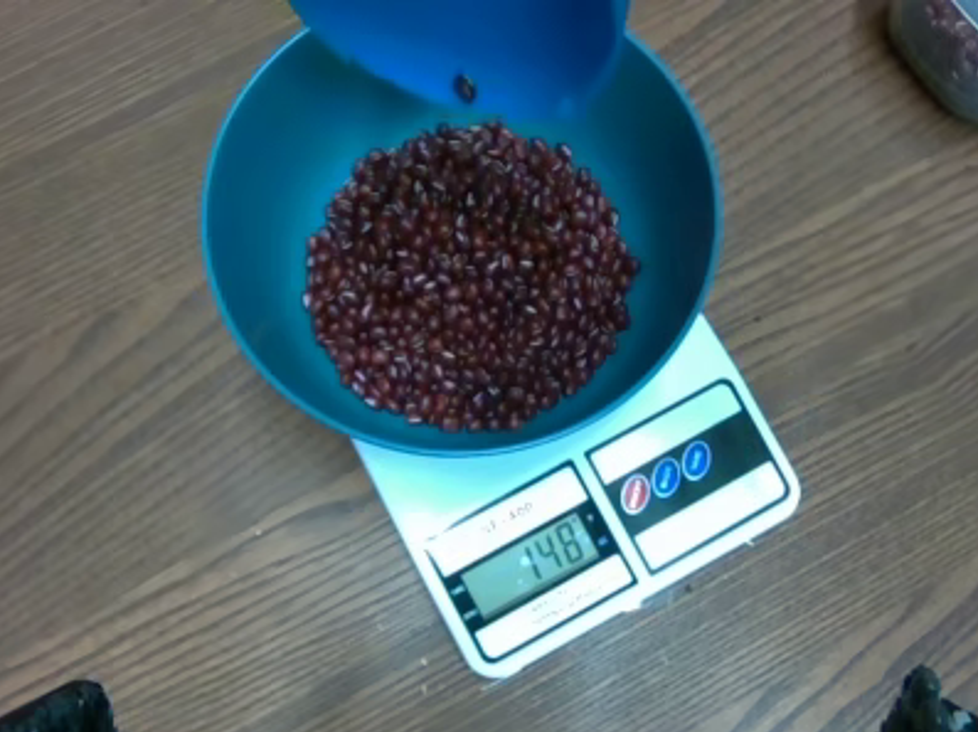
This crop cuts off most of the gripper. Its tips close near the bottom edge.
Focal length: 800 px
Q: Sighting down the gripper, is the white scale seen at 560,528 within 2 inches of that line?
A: No
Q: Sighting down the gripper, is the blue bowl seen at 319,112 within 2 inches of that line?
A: No
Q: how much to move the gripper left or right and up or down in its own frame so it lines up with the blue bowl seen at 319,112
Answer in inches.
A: 2.8 inches left; 2.1 inches up
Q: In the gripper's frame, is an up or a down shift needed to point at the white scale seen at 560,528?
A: Down
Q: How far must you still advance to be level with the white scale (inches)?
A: Around 8.0 inches
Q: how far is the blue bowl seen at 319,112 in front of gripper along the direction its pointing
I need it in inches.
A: Around 9.8 inches
